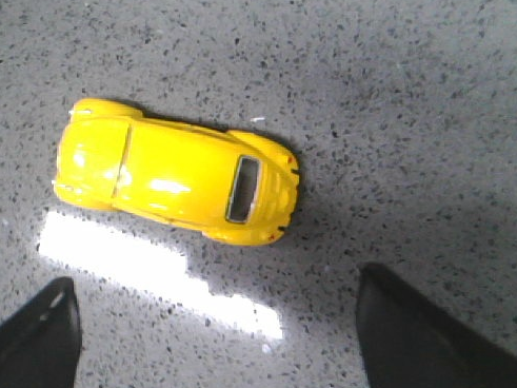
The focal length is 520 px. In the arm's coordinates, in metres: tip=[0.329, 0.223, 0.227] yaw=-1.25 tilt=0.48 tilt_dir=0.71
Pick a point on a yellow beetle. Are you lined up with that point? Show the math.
Yellow beetle: pixel (224, 186)
Where the gripper would land: (275, 261)
Error right in the picture ≈ -0.015 m
Error up in the picture ≈ 0.032 m
Picture right, in the arm's axes = (cos(yaw), sin(yaw)) = (cos(-1.25), sin(-1.25)) = (0.315, -0.949)
Picture up, in the arm's axes = (-sin(yaw), cos(yaw)) = (0.949, 0.315)
Move = error right * picture right + error up * picture up = -0.015 * (0.315, -0.949) + 0.032 * (0.949, 0.315) = (0.026, 0.024) m
Goal = tip + move = (0.329, 0.223) + (0.026, 0.024) = (0.355, 0.247) m
Distance to move = sqrt(0.026^2 + 0.024^2) = 0.035 m
Lined up (within 0.02 m)? 0.035 >= 0.02, so no
